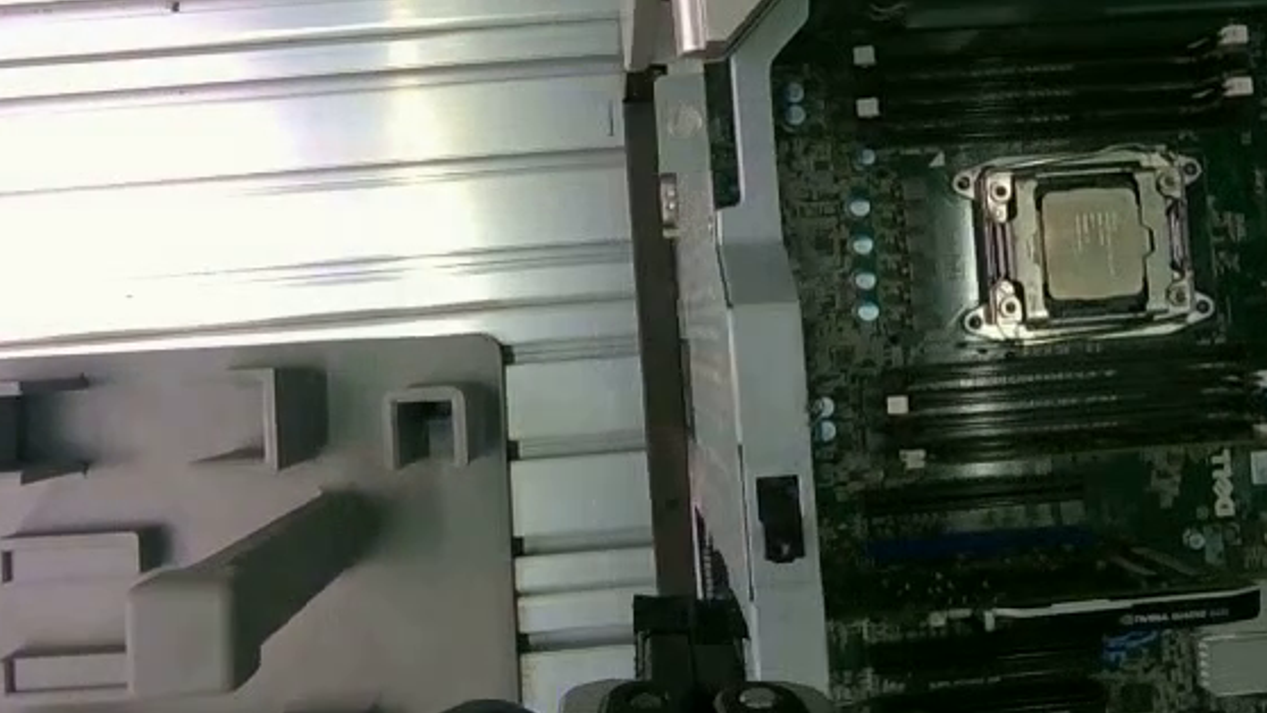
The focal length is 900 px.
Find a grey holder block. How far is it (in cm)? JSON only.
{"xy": [64, 646], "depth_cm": 35.4}
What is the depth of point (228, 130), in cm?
37.3
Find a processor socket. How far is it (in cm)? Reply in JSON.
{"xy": [1088, 241], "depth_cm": 35.3}
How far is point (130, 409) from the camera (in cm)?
36.1
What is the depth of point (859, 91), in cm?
35.1
